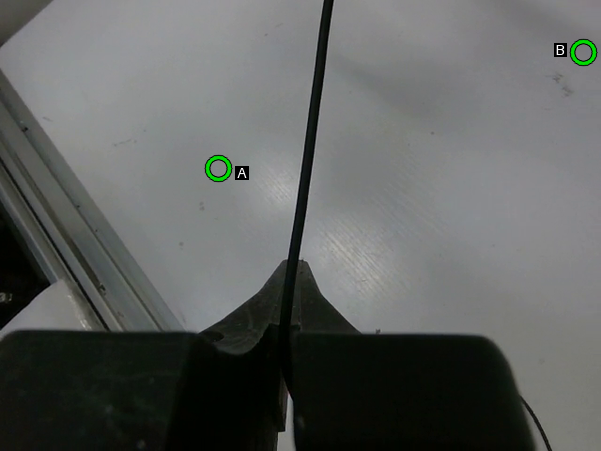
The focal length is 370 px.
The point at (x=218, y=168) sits 36.1 cm from the camera.
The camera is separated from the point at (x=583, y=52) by 31.6 cm.
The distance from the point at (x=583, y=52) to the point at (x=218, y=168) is 34.3 cm.
